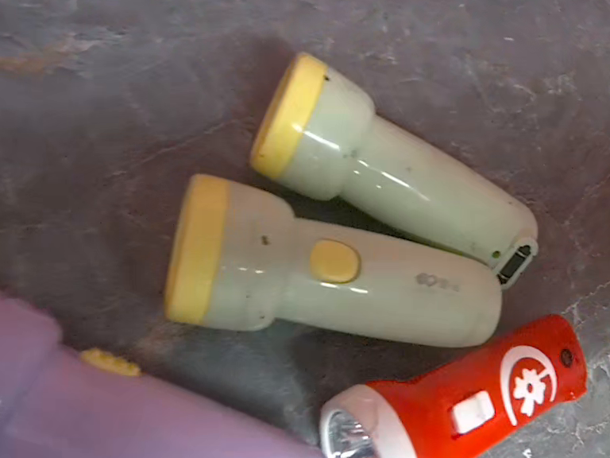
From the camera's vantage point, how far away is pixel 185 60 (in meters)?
0.235

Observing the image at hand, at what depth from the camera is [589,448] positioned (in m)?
0.233

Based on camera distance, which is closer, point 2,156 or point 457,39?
point 2,156

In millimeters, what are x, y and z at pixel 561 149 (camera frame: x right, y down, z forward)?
(145, -43, 282)

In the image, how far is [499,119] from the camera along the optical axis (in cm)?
27.5

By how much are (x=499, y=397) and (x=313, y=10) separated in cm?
18.0

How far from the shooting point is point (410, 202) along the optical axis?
20.6 cm

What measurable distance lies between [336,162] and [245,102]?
0.059m

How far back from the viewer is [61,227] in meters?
0.205

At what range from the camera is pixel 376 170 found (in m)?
0.202

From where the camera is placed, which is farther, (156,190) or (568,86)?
(568,86)

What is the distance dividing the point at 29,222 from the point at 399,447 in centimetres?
13.8

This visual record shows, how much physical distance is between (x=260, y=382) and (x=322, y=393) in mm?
24

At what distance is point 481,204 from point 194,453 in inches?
5.28

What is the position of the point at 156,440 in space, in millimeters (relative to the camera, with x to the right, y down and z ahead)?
(-38, 55, 158)

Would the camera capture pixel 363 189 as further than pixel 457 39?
No

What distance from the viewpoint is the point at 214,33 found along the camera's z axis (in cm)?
24.2

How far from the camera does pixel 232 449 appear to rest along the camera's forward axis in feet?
0.535

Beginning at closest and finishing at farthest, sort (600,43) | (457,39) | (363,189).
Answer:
1. (363,189)
2. (457,39)
3. (600,43)

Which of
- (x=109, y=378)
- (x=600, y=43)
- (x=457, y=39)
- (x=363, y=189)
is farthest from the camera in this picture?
(x=600, y=43)

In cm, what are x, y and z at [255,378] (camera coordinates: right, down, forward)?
(-1.6, 5.2, 20.5)

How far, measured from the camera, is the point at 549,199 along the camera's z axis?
0.270 metres

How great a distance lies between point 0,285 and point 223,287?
0.237ft
